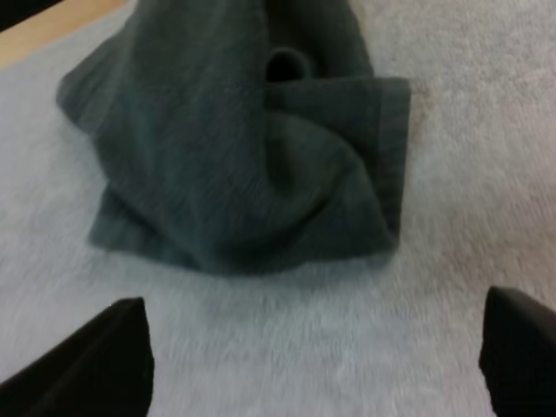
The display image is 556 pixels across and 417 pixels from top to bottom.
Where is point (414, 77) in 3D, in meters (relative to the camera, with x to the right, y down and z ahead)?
(0.069, -0.073, 0.281)

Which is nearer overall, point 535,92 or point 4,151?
point 535,92

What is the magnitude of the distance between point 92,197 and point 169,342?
0.12 metres

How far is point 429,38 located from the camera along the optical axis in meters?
0.28

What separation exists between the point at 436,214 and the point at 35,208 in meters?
0.27

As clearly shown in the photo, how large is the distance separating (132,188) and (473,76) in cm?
19.0

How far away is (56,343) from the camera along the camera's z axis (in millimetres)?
324

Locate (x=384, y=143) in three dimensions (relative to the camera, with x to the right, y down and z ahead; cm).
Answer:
(4.8, -3.5, 25.6)

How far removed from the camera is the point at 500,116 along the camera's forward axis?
0.26 m

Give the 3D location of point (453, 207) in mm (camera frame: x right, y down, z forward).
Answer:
(80, -4, 250)

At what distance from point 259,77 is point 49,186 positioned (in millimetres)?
192

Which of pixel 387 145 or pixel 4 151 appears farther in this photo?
pixel 4 151

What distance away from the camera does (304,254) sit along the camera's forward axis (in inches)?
10.30

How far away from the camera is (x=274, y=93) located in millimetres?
266

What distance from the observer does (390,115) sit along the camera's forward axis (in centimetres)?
25.7

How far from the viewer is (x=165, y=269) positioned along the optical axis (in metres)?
0.31

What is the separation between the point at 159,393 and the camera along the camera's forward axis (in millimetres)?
283

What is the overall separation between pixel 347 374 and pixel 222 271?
8.6 centimetres

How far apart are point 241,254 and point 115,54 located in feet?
0.49

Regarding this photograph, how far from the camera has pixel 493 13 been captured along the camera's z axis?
275mm

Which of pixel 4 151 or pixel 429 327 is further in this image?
pixel 4 151
